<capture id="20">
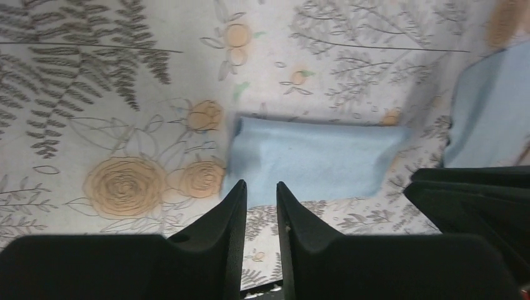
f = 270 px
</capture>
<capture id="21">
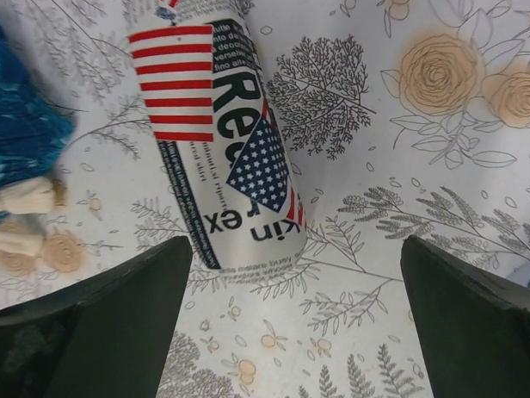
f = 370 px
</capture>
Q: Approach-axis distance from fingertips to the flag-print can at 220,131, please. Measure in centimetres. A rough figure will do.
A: Roughly 5 centimeters.
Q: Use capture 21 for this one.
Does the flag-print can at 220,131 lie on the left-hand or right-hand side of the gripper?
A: For the flag-print can at 220,131, it's left.
